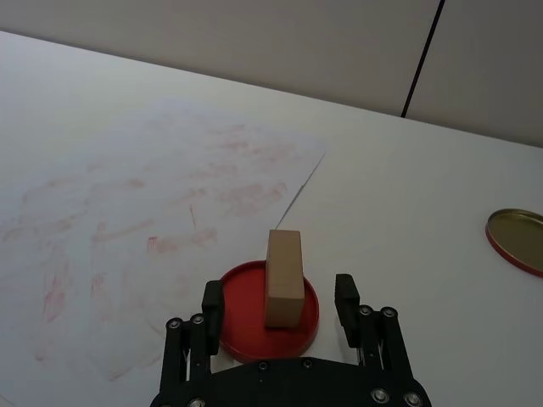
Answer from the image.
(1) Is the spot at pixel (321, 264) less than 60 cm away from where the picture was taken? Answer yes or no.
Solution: Yes.
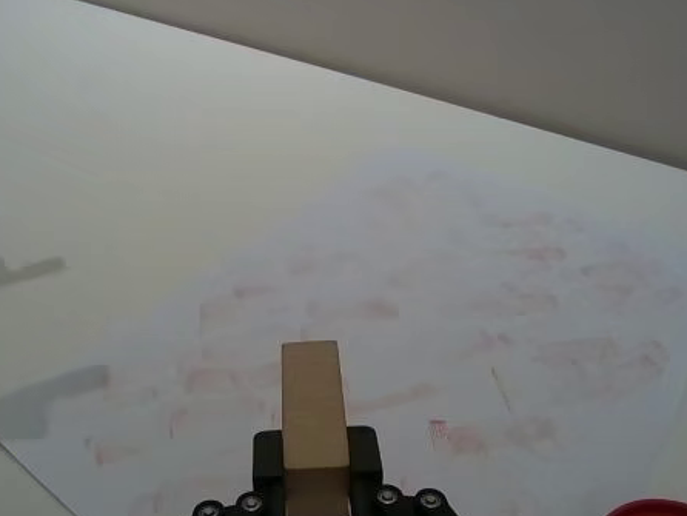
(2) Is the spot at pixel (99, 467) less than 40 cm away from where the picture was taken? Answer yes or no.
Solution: Yes.
